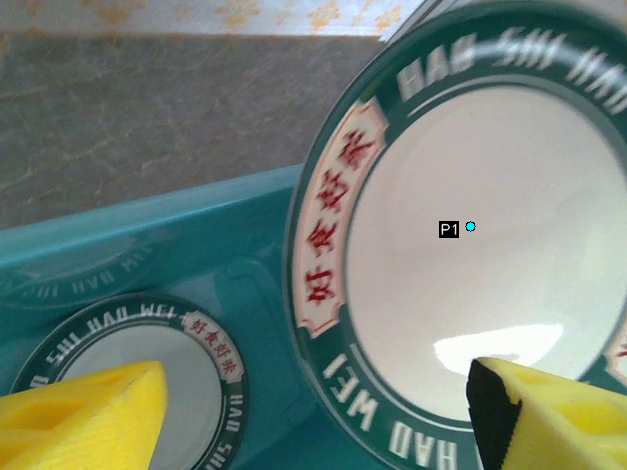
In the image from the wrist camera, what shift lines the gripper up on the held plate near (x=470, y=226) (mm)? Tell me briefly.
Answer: Roughly 63 mm to the right and 8 mm up.
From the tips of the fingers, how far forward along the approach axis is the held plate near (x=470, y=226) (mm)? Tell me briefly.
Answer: Roughly 74 mm.
